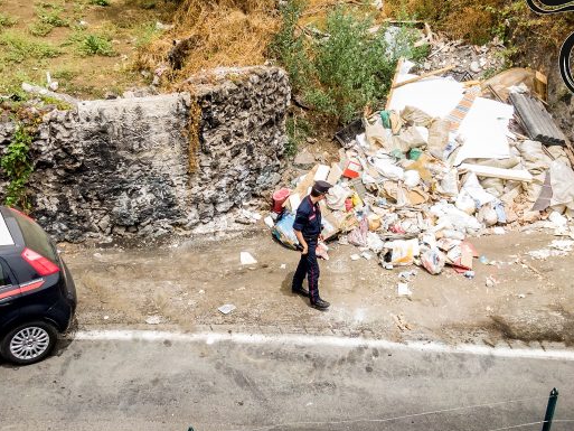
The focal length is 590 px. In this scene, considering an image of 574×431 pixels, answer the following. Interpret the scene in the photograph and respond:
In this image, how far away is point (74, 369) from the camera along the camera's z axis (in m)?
6.48

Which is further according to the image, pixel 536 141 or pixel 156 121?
pixel 536 141

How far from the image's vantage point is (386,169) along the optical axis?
9444 millimetres

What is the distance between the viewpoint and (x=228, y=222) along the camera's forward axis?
941cm

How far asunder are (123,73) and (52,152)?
8.40 ft

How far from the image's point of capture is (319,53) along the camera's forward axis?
1056 centimetres

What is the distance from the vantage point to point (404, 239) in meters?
8.72

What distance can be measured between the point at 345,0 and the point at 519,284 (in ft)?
24.4

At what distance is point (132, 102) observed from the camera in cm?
823

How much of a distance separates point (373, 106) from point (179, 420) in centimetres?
673

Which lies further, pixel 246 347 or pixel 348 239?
pixel 348 239

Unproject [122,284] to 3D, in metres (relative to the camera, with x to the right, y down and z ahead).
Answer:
(-2.24, 0.94, 8.01)

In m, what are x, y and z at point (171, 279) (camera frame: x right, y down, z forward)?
(-1.60, 0.88, 8.17)

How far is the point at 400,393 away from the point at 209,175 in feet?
14.6

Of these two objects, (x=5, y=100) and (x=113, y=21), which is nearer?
(x=5, y=100)

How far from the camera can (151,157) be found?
853 cm

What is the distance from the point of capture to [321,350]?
6.86 m

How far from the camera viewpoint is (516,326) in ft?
24.0

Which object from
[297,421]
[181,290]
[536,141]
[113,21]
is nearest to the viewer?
[297,421]

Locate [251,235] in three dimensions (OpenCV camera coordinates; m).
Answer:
(-0.56, 0.31, 9.22)

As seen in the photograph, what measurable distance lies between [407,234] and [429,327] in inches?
71.6

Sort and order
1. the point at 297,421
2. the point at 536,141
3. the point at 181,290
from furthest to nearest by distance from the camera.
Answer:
1. the point at 536,141
2. the point at 181,290
3. the point at 297,421

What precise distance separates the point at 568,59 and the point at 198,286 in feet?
23.7
